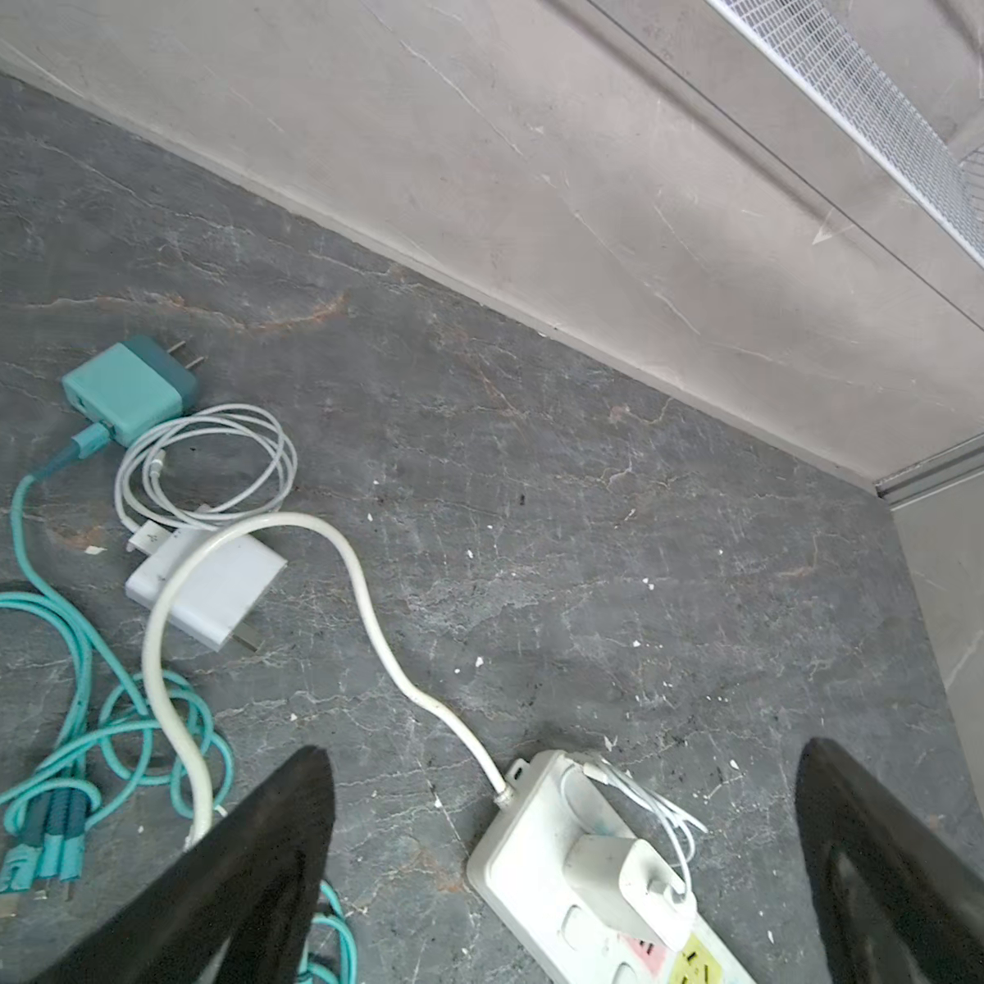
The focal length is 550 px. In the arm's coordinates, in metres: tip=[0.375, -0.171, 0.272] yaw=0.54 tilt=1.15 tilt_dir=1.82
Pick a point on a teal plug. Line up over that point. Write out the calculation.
Teal plug: pixel (128, 398)
Where the gripper would land: (289, 837)
Gap right in the picture: about -0.135 m
Gap up in the picture: about 0.183 m
Picture right, in the arm's axes = (cos(yaw), sin(yaw)) = (cos(0.54), sin(0.54)) = (0.858, 0.514)
Picture up, in the arm's axes = (-sin(yaw), cos(yaw)) = (-0.514, 0.858)
Move = gap right * picture right + gap up * picture up = -0.135 * (0.858, 0.514) + 0.183 * (-0.514, 0.858) = (-0.210, 0.088) m
Goal = tip + move = (0.375, -0.171) + (-0.210, 0.088) = (0.165, -0.083) m
Distance to move = sqrt((-0.210)^2 + 0.088^2) = 0.228 m
Lined up before the move (within 0.02 m)? 0.228 >= 0.02, so no
